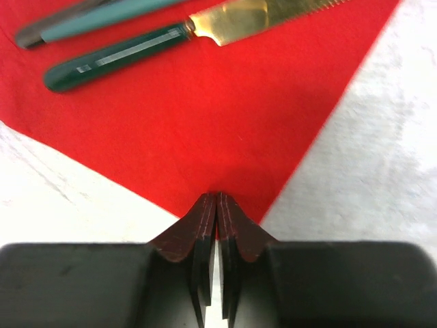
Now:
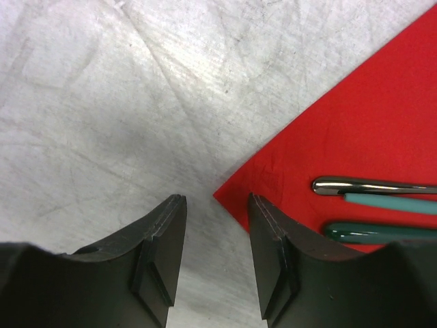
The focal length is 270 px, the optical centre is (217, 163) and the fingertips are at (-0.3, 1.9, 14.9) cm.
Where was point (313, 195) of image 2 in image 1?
[24, 53]
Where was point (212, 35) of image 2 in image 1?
out of view
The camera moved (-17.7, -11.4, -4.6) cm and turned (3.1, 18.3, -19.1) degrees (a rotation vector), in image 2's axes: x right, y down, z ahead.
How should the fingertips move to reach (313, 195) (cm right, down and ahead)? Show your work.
Same point in image 1: (24, 53)
Lens distortion: small
Without the rotation = (24, 53) rotated by (-3.1, -18.3, 19.1) degrees = (-71, -53)
Shift in x = -71 - 313 = -384 px
Pixels from centre = -71 - 217 = -288 px
Depth = (focal length * move right - pixels from centre * move ahead) / shift = (270 * (-17.7) - (-288) * (-4.6)) / (-384) = (-4779 - 1324.8) / (-384) = -6103.8 / (-384) = 15.9 cm
Right of the camera = (x - centre x) * depth / focal length = (313 - 217) * 15.9 / 270 = 5.7 cm
Down from the camera = (y - centre y) * depth / focal length = (195 - 163) * 15.9 / 270 = 1.9 cm
From the fingertips = (right, down, depth) - fingertips = (5.7, 1.9, 15.9) - (-0.3, 1.9, 14.9) = (6.0, 0.0, 1.0) cm
Would closing now pinch that exact spot? no
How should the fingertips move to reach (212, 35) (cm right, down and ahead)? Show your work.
Same point in image 1: out of view, so can't triangulate
Estimated depth: about 13.7 cm
Right of the camera = (x - centre x) * depth / focal length = (212 - 217) * 13.7 / 270 = -0.3 cm
Down from the camera = (y - centre y) * depth / focal length = (35 - 163) * 13.7 / 270 = -6.5 cm
From the fingertips = (right, down, depth) - fingertips = (-0.3, -6.5, 13.7) - (-0.3, 1.9, 14.9) = (0.0, -8.4, -1.2) cm
Would closing now pinch that exact spot? no
